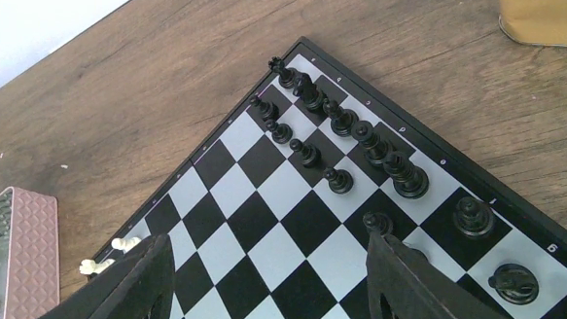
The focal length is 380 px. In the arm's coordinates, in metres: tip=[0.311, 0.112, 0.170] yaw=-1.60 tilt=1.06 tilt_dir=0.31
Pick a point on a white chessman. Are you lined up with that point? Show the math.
White chessman: at (88, 267)
Going straight down, the gripper lands at: (415, 304)
Gap right in the picture ≈ -0.234 m
Gap up in the picture ≈ 0.031 m
Picture right, in the arm's axes = (cos(yaw), sin(yaw)) = (cos(-1.60), sin(-1.60)) = (-0.029, -1.000)
Picture up, in the arm's axes = (-sin(yaw), cos(yaw)) = (1.000, -0.029)
Move = gap right × picture right + gap up × picture up = -0.234 × (-0.029, -1.000) + 0.031 × (1.000, -0.029) = (0.038, 0.233) m
Goal = tip + move = (0.311, 0.112) + (0.038, 0.233) = (0.349, 0.345) m
Length of the move = √(0.038² + 0.233²) = 0.236 m
Lined up (within 0.02 m)? 0.236 ≥ 0.02, so no
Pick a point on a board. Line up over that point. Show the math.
Board: at (270, 245)
Going straight down, the gripper lands at: (415, 304)
Gap right in the picture ≈ -0.082 m
Gap up in the picture ≈ 0.038 m
Picture right, in the arm's axes = (cos(yaw), sin(yaw)) = (cos(-1.60), sin(-1.60)) = (-0.029, -1.000)
Picture up, in the arm's axes = (-sin(yaw), cos(yaw)) = (1.000, -0.029)
Move = gap right × picture right + gap up × picture up = -0.082 × (-0.029, -1.000) + 0.038 × (1.000, -0.029) = (0.040, 0.081) m
Goal = tip + move = (0.311, 0.112) + (0.040, 0.081) = (0.351, 0.193) m
Length of the move = √(0.040² + 0.081²) = 0.090 m
Lined up to begin with (within 0.02 m)? 0.090 ≥ 0.02, so no
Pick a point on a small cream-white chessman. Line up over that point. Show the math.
Small cream-white chessman: at (120, 243)
Going straight down, the gripper lands at: (415, 304)
Gap right in the picture ≈ -0.209 m
Gap up in the picture ≈ 0.049 m
Picture right, in the arm's axes = (cos(yaw), sin(yaw)) = (cos(-1.60), sin(-1.60)) = (-0.029, -1.000)
Picture up, in the arm's axes = (-sin(yaw), cos(yaw)) = (1.000, -0.029)
Move = gap right × picture right + gap up × picture up = -0.209 × (-0.029, -1.000) + 0.049 × (1.000, -0.029) = (0.055, 0.208) m
Goal = tip + move = (0.311, 0.112) + (0.055, 0.208) = (0.366, 0.320) m
Length of the move = √(0.055² + 0.208²) = 0.215 m
Lined up to begin with (within 0.02 m)? 0.215 ≥ 0.02, so no
